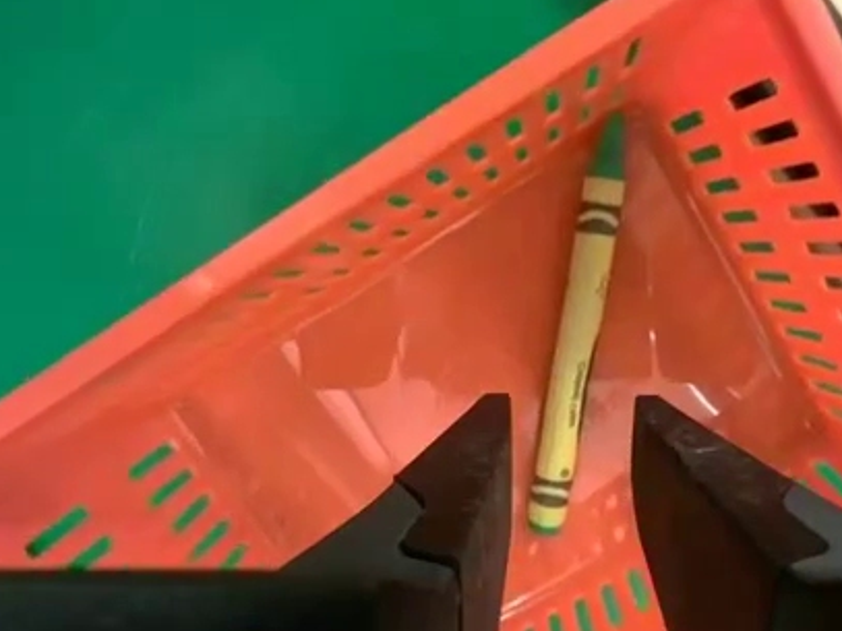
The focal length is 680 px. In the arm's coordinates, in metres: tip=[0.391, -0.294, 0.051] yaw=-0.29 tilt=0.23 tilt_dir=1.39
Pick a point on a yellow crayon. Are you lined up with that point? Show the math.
Yellow crayon: pixel (572, 350)
Where the gripper would land: (572, 383)
Error right in the picture ≈ 0.000 m
Error up in the picture ≈ 0.007 m
Picture right, in the arm's axes = (cos(yaw), sin(yaw)) = (cos(-0.29), sin(-0.29)) = (0.958, -0.286)
Picture up, in the arm's axes = (-sin(yaw), cos(yaw)) = (0.286, 0.958)
Move = error right · picture right + error up · picture up = 0.000 · (0.958, -0.286) + 0.007 · (0.286, 0.958) = (0.002, 0.007) m
Goal = tip + move = (0.391, -0.294) + (0.002, 0.007) = (0.393, -0.287) m
Distance to move = √(0.002² + 0.007²) = 0.007 m
Lined up (within 0.02 m)? 0.007 < 0.02, so yes
